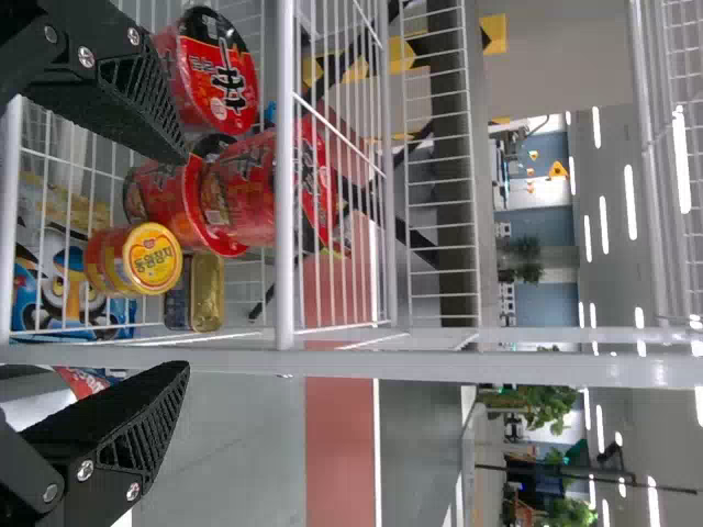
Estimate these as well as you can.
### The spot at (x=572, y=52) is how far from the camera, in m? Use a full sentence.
From the viewpoint of this photo, the spot at (x=572, y=52) is 1.61 metres away.

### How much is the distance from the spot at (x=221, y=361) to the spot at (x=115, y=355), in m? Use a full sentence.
The 3D distance between the spot at (x=221, y=361) and the spot at (x=115, y=355) comes to 0.09 metres.

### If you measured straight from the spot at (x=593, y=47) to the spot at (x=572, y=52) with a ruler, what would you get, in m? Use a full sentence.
A straight line from the spot at (x=593, y=47) to the spot at (x=572, y=52) would be 0.07 metres long.

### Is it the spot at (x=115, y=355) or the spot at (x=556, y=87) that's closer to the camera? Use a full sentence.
Of the spot at (x=115, y=355) and the spot at (x=556, y=87), the camera is closer to the spot at (x=115, y=355).

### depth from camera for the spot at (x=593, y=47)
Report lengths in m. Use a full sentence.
The camera depth at the spot at (x=593, y=47) is 1.58 metres.

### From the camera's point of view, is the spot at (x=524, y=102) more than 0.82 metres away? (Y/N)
Y

